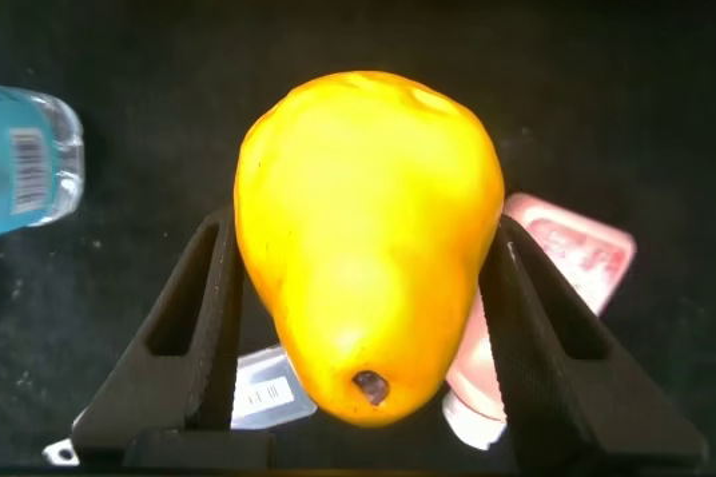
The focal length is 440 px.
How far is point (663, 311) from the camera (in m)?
0.195
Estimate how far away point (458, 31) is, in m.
0.171
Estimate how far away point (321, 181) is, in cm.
8.8
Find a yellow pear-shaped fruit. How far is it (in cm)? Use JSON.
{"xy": [370, 189], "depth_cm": 8.5}
